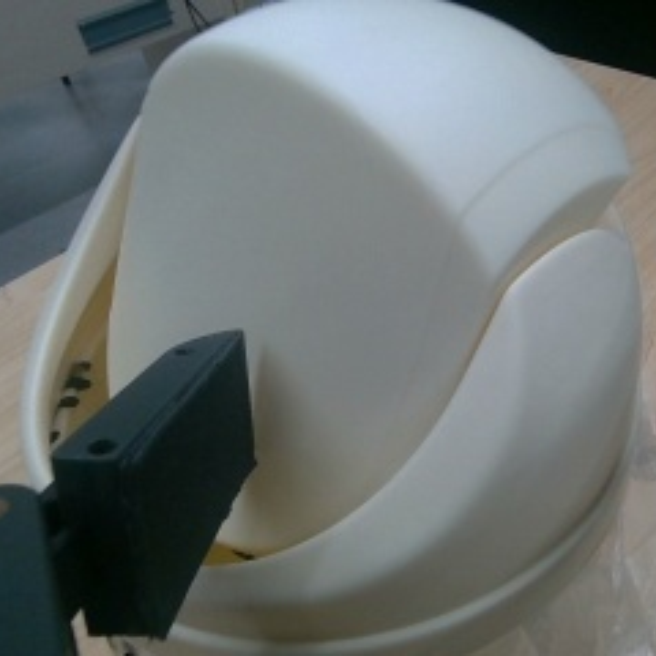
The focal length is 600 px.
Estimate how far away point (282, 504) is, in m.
0.10
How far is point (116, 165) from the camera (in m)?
0.13
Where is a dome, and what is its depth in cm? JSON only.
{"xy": [386, 274], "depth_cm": 8.9}
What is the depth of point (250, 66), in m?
0.10
